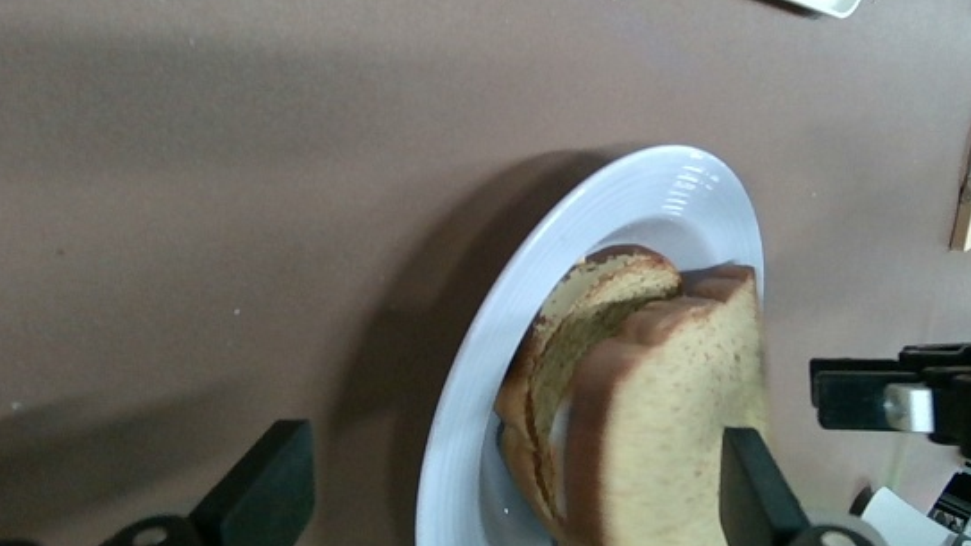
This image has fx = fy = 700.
Input: Which side of the image, right or left, is farther from the plate at pixel <669, 199>?
Output: left
Input: Suppose a half-photo thumbnail must exclude the part of the plate at pixel <669, 199>. Which half, right or left, should it show?
Output: left
